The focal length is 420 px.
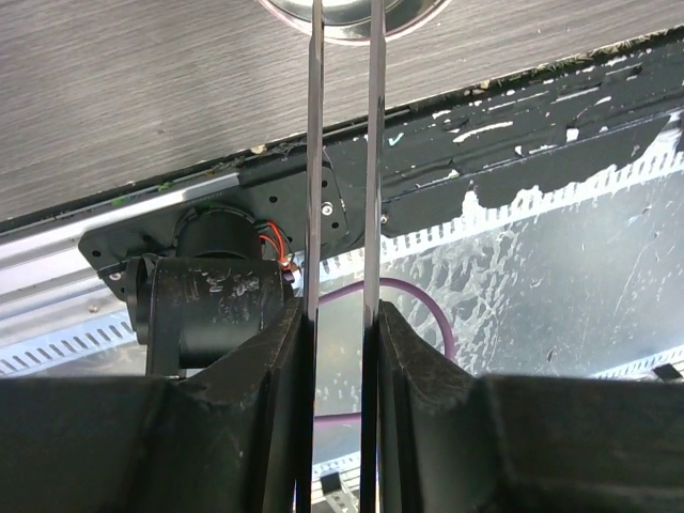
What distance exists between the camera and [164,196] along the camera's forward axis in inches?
12.10

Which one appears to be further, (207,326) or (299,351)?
(207,326)

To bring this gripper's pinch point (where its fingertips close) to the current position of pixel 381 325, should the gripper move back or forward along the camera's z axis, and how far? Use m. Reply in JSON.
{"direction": "back", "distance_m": 0.033}

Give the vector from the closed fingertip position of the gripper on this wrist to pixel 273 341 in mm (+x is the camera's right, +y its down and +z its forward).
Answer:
(-15, 3, -47)

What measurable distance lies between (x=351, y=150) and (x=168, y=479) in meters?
0.299

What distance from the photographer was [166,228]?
31.6cm

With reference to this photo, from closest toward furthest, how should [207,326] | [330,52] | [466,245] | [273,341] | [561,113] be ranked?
[273,341] → [207,326] → [330,52] → [561,113] → [466,245]

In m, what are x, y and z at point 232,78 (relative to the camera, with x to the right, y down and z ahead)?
(-0.071, -0.117, 0.270)

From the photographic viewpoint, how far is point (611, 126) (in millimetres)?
355

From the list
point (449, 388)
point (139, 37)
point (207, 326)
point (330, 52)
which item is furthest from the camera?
point (330, 52)

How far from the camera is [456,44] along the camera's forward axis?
288 millimetres

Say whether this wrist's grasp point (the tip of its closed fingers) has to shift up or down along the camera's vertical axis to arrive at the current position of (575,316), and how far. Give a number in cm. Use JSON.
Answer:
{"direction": "down", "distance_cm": 5.5}

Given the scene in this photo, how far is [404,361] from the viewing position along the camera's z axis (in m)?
0.089

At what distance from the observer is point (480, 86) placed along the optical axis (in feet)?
1.036

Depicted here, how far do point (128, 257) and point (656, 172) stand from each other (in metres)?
0.480

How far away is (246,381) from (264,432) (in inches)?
0.43

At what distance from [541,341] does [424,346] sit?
495mm

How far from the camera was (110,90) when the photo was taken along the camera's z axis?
25.9 cm

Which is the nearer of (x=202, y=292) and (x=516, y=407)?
(x=516, y=407)

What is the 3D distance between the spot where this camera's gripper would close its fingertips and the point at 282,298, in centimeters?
8.6

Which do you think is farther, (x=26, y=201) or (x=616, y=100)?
(x=616, y=100)

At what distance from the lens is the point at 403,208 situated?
35.9cm

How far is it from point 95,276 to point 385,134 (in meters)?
0.256

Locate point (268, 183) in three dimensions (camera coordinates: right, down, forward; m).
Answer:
(-0.056, -0.057, 0.318)

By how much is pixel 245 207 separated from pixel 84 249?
124 mm

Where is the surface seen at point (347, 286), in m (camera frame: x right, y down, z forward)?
(0.005, 0.027, 0.391)

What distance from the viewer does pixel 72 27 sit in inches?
9.29
